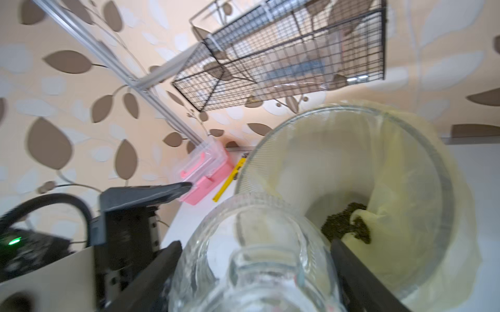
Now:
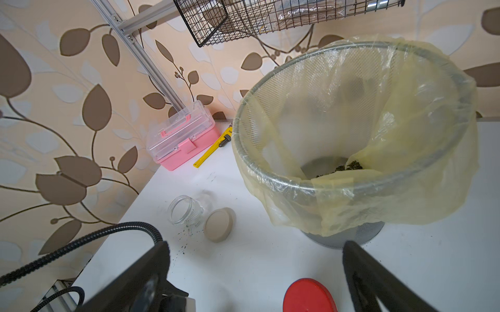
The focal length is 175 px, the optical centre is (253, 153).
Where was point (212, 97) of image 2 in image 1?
[223, 131]
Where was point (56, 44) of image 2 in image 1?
[88, 114]
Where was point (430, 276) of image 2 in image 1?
out of view
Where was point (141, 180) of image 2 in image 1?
[169, 215]
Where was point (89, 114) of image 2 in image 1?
[120, 167]
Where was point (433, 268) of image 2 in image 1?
out of view
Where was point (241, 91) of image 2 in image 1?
[249, 124]
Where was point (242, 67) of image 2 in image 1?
[246, 106]
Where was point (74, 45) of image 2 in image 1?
[102, 111]
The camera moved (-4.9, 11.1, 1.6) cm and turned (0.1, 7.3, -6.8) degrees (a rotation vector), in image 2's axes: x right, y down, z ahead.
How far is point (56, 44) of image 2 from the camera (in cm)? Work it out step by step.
Same point in image 1: (88, 114)
Lens distortion: small, but non-square pixels can throw off triangulation
Depth ≈ 54.2 cm
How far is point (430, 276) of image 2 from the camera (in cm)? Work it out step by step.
Same point in image 1: out of view, so can't triangulate
Depth ≈ 28.6 cm
